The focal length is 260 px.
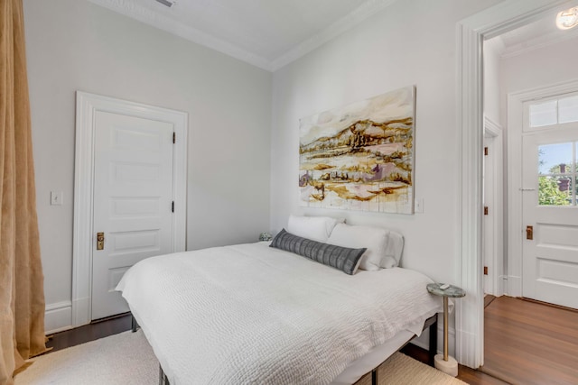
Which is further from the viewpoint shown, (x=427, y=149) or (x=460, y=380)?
(x=427, y=149)

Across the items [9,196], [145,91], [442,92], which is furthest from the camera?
[145,91]

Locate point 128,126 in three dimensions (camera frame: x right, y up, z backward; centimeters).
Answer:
(-160, 66, -263)

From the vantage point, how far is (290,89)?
3.46 meters

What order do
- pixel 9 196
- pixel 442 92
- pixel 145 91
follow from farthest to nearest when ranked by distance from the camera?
1. pixel 145 91
2. pixel 442 92
3. pixel 9 196

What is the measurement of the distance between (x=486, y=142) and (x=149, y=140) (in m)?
3.95

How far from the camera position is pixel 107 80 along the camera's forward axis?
98.7 inches

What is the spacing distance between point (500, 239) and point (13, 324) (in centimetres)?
464

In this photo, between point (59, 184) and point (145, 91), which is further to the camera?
point (145, 91)

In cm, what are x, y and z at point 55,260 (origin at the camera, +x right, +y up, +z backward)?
(-203, -59, -228)

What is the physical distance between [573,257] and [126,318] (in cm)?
459

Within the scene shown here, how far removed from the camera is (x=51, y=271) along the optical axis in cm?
226

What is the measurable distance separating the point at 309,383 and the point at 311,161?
2307mm

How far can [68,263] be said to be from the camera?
7.67 feet

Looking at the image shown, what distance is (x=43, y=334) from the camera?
6.55 ft

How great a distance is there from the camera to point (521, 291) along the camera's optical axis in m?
3.08

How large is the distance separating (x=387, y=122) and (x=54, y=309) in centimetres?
333

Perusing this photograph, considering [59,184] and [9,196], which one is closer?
[9,196]

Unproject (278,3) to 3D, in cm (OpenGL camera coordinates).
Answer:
(-10, 180, -250)

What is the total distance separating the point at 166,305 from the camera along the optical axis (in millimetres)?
1459

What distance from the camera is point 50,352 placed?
1971 mm

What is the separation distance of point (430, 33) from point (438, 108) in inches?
24.8

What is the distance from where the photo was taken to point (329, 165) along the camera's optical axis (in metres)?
2.87
